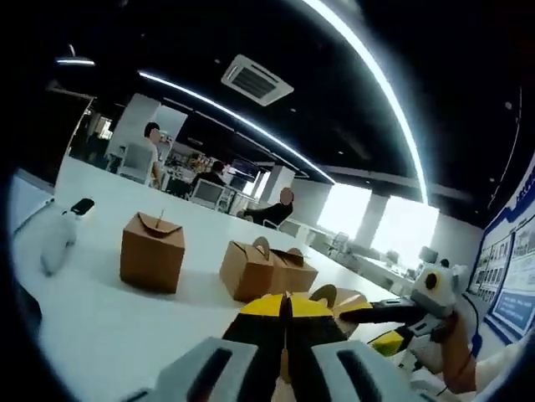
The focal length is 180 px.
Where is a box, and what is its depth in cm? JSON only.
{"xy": [255, 271], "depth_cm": 29.3}
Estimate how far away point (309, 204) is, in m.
5.983
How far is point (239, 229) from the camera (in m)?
0.872
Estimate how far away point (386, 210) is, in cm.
423.3
